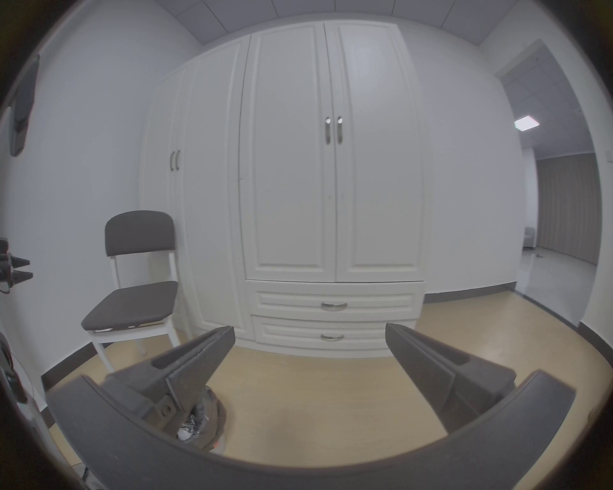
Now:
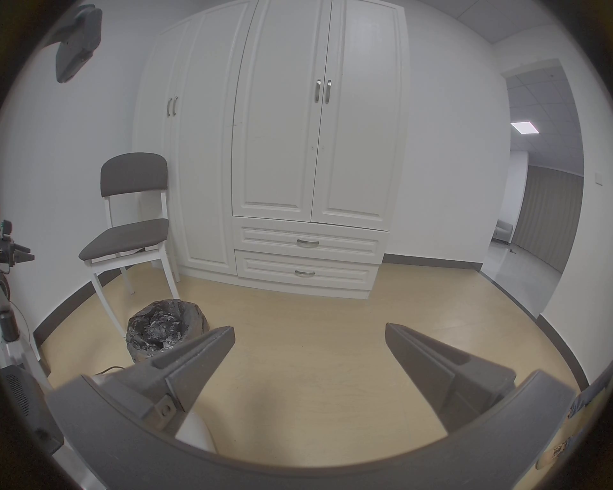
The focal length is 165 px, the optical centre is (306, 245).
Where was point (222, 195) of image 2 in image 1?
[233, 256]
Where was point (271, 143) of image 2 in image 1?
[283, 197]
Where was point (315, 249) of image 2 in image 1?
[343, 312]
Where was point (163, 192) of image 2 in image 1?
[171, 253]
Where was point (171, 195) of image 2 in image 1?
[180, 254]
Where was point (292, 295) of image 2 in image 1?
[319, 359]
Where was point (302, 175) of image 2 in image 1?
[321, 230]
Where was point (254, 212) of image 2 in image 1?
[270, 274]
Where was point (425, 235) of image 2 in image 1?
[456, 267]
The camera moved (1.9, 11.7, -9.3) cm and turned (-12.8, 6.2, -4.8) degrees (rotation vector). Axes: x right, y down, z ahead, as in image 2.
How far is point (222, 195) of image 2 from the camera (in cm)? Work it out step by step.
Match in image 1: (233, 256)
Lens distortion: too large to triangulate
Estimated depth ≈ 75.7 cm
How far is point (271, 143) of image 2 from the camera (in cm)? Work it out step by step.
Match in image 1: (283, 197)
Lens distortion: too large to triangulate
Estimated depth ≈ 65.7 cm
